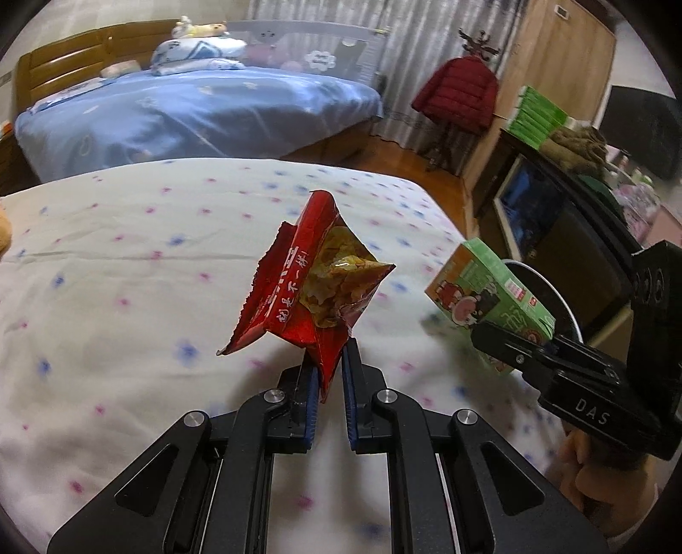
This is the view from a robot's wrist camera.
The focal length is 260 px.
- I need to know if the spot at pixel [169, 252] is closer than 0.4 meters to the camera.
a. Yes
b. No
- a
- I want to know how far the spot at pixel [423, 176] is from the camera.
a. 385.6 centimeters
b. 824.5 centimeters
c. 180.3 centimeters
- c
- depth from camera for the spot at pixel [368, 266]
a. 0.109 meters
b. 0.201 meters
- a
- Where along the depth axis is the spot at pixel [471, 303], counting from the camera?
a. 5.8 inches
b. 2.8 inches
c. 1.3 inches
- a
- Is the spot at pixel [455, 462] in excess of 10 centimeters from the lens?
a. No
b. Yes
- a
